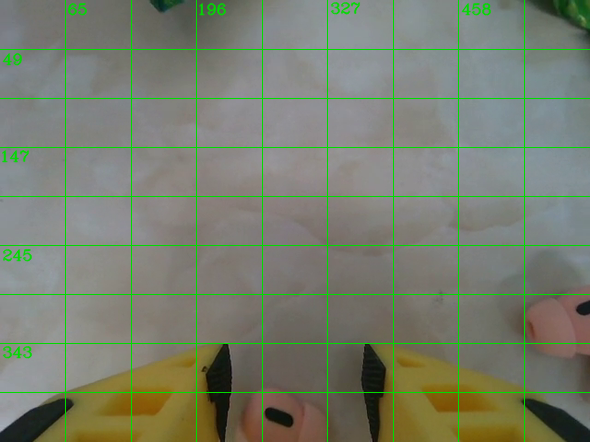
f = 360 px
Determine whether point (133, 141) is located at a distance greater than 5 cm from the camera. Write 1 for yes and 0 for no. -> 1
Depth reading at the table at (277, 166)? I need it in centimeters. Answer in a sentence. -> The distance between the lens and the table at (277, 166) is 10.3 cm.
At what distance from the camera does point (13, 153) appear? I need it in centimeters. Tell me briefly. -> The picture puts point (13, 153) at a depth of 11.2 cm.
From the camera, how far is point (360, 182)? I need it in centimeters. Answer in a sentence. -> Seen from the camera, point (360, 182) lies at a depth of 10.0 cm.
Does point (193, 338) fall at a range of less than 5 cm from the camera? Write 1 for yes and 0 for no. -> 0
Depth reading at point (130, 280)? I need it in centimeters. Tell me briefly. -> Point (130, 280) sits 10.4 cm from the camera.
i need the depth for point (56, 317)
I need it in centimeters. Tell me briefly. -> The picture puts point (56, 317) at a depth of 10.6 cm.
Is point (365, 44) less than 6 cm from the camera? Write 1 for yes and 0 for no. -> 0
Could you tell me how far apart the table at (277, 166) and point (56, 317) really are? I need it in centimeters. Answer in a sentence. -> The table at (277, 166) and point (56, 317) sit about 7.9 cm from each other.
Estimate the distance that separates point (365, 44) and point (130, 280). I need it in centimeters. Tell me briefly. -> The distance separating point (365, 44) and point (130, 280) is roughly 9.6 cm.
